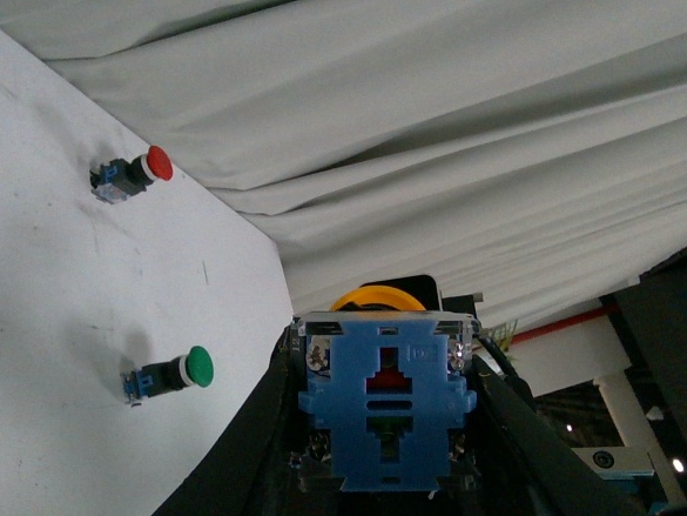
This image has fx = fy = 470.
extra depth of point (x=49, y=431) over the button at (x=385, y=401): 9.6 in
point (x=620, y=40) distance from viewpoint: 23.8 in
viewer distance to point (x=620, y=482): 5.4 in
